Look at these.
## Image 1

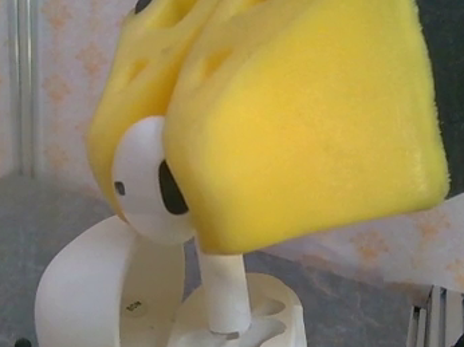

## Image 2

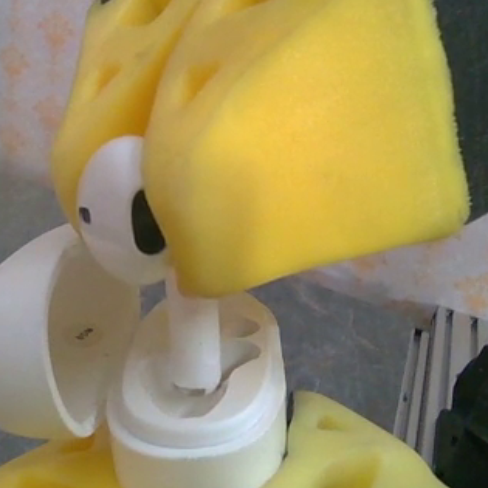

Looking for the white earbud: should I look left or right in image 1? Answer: left
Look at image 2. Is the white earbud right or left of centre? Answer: left
